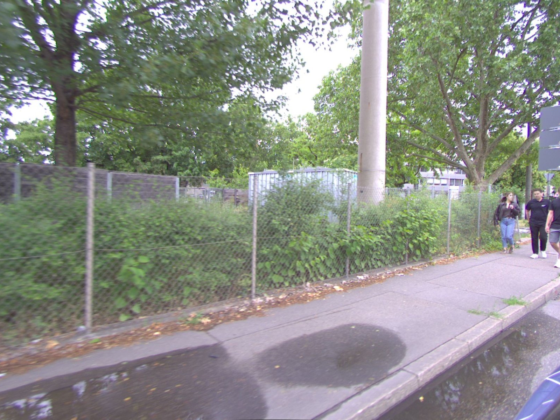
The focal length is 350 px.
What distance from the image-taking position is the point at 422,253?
797 cm

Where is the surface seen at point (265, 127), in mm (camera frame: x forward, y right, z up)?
(4985, -202, 1143)

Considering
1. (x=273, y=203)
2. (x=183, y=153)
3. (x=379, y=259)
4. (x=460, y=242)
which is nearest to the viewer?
(x=273, y=203)

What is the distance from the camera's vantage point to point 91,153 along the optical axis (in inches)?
1135

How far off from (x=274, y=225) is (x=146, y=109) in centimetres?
229

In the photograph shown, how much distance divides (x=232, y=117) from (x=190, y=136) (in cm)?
68

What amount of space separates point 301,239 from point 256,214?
96 cm

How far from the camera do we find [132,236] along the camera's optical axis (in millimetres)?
3552

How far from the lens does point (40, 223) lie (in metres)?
3.41

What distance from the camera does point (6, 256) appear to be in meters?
3.58

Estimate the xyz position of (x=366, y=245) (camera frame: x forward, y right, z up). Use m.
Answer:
(6.28, 1.57, -0.61)

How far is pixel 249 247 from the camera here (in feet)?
15.2

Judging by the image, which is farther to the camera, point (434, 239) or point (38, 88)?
point (434, 239)

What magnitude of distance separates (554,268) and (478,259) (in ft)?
4.64

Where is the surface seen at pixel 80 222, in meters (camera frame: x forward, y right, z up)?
(3.76, -2.17, -0.12)

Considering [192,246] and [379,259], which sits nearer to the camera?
[192,246]

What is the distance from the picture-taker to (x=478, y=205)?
394 inches

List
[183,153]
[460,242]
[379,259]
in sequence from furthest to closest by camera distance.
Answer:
[183,153] → [460,242] → [379,259]

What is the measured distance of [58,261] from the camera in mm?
3882

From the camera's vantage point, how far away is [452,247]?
873 cm

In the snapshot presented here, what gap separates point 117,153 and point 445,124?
2811 cm

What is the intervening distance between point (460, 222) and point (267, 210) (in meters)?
6.54

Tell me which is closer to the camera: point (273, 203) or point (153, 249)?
point (153, 249)
